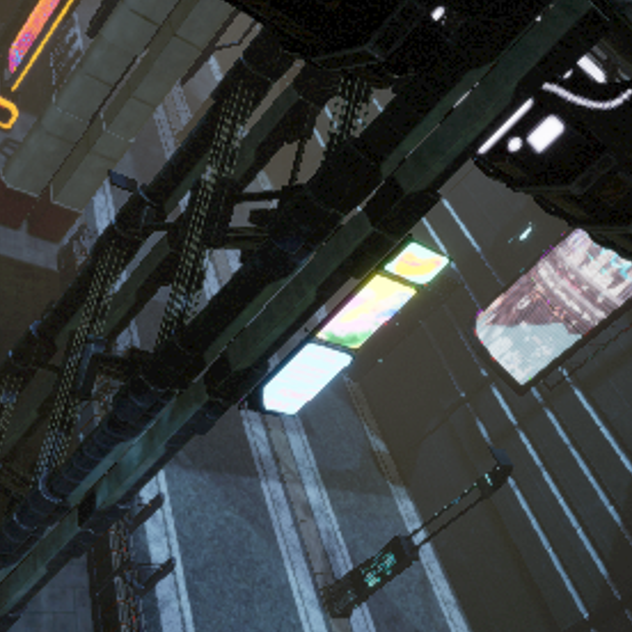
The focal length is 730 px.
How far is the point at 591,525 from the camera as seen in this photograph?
18502mm

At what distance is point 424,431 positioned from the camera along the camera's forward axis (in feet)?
74.4

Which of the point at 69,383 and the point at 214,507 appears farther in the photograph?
the point at 214,507

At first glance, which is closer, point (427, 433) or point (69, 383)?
point (69, 383)

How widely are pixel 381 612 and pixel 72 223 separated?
39.1ft

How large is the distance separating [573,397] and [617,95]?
13651 mm

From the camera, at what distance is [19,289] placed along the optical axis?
16823 mm

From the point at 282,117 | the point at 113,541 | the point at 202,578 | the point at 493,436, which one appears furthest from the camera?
the point at 493,436

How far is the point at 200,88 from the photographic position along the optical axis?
32.8 metres

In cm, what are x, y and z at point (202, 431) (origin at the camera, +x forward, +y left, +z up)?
(953, 145, -138)

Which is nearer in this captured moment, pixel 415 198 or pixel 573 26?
pixel 573 26

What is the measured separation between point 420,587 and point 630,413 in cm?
682

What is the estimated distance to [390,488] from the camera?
22.0 meters

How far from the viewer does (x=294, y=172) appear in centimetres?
935

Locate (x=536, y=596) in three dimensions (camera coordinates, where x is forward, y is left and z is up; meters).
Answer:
(19.34, -5.26, -6.53)

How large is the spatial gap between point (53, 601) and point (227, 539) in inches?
170

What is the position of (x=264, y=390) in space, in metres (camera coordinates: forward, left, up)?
(9.55, 0.68, -0.87)

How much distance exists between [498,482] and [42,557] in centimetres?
852

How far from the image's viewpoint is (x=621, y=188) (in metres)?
8.01

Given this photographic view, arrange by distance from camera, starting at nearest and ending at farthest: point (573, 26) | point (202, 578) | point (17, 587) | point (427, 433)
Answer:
point (573, 26)
point (17, 587)
point (202, 578)
point (427, 433)

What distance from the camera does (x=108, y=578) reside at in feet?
43.5

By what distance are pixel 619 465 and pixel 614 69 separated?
33.8ft

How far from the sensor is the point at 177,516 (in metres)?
16.0
